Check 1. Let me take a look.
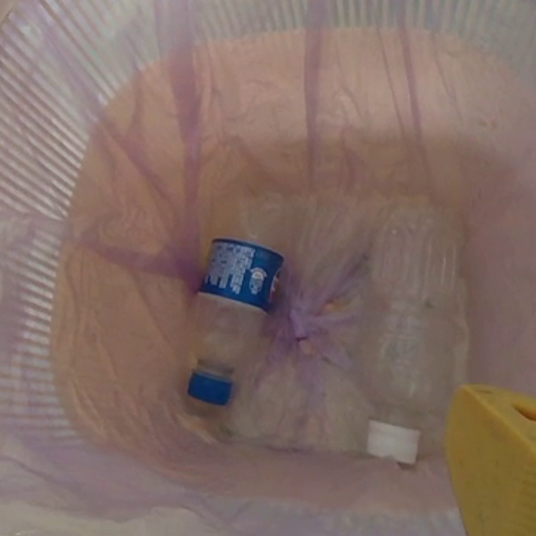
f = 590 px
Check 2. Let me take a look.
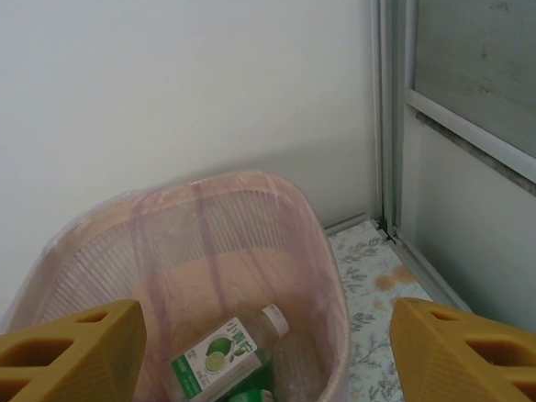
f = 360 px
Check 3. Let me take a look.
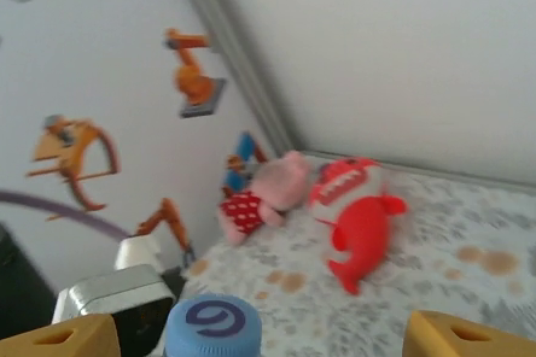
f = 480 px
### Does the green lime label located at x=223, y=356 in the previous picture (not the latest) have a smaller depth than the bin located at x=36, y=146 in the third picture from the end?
No

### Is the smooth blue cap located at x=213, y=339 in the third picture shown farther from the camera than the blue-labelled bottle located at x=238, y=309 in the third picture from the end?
No

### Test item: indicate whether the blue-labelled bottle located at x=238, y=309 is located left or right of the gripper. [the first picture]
right

